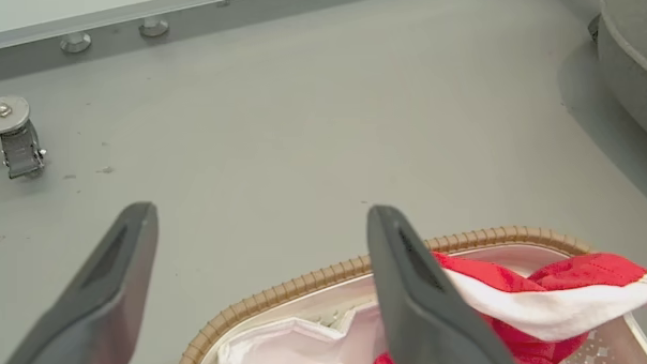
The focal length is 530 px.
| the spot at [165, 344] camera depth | 43.7 centimeters |
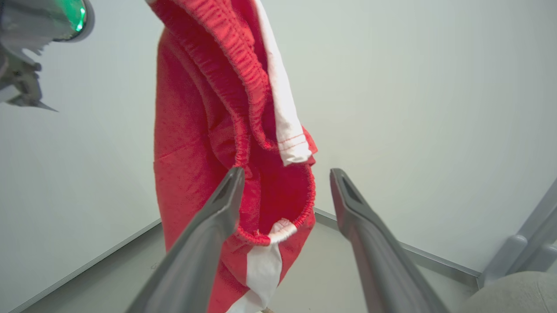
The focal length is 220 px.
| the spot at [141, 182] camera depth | 61.3 centimeters |
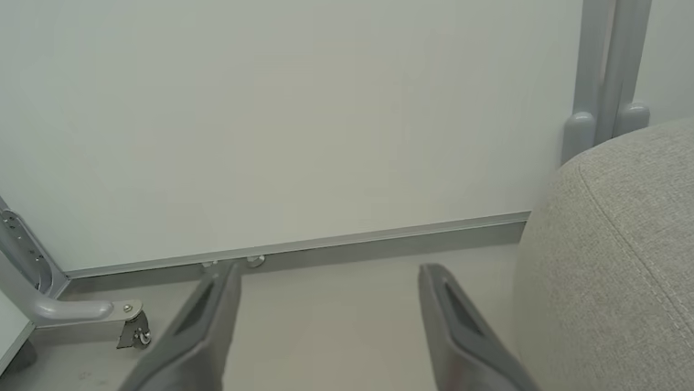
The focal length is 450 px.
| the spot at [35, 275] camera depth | 81.5 centimeters |
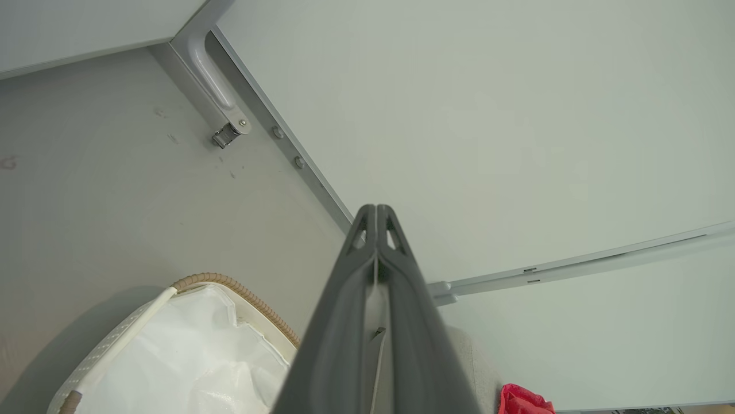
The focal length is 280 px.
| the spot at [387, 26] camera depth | 52.5 centimeters |
